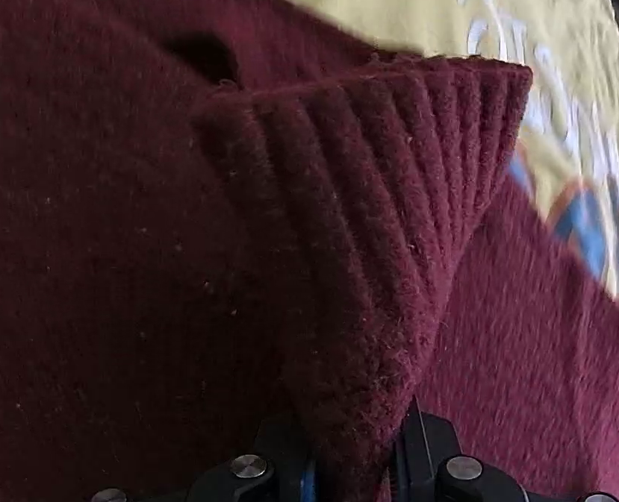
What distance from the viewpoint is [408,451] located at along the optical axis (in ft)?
0.26

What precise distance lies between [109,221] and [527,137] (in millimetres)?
263

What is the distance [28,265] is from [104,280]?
0.02m

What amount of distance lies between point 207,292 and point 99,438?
2.14 inches

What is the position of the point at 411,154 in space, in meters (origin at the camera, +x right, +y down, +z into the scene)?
(0.020, -0.019, 0.087)

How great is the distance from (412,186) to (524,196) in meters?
0.18

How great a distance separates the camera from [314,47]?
0.18 metres

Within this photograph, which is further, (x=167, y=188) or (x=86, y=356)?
(x=167, y=188)

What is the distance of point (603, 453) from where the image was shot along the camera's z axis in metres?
0.23

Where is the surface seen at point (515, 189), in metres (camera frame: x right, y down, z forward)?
(0.111, -0.034, 0.228)

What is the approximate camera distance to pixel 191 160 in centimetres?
14.1

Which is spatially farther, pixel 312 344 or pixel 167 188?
pixel 167 188

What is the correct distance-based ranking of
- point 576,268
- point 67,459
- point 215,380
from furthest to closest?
1. point 576,268
2. point 215,380
3. point 67,459

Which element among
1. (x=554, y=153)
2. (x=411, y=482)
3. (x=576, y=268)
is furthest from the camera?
(x=554, y=153)

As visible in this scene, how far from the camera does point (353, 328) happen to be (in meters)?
0.08

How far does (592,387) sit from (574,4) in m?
0.51

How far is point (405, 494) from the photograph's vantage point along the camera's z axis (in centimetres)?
7.0

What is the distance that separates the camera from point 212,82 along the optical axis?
0.488 ft

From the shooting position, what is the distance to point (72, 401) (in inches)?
4.29

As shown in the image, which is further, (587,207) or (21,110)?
(587,207)

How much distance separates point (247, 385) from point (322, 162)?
0.266 feet

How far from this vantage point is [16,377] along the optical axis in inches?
4.02

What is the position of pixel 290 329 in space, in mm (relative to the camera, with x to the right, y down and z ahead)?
(-4, 15, 87)
